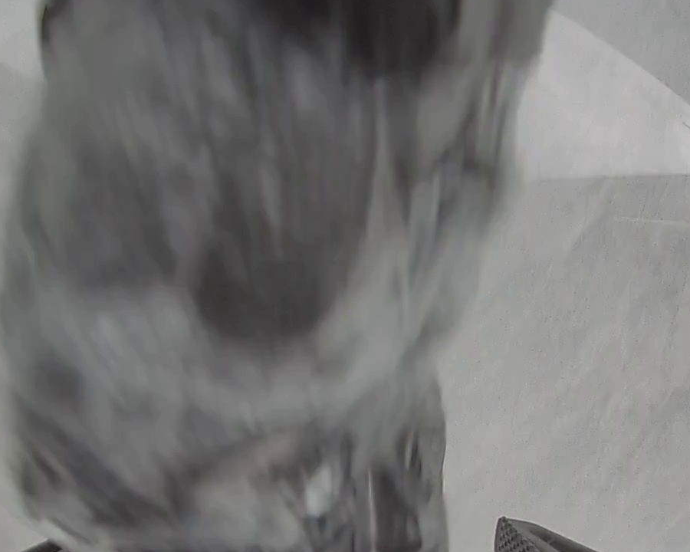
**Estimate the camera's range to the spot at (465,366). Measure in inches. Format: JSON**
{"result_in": 6}

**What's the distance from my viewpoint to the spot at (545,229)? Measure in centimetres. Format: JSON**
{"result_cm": 15}

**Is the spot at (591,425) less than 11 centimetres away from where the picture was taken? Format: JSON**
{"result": false}

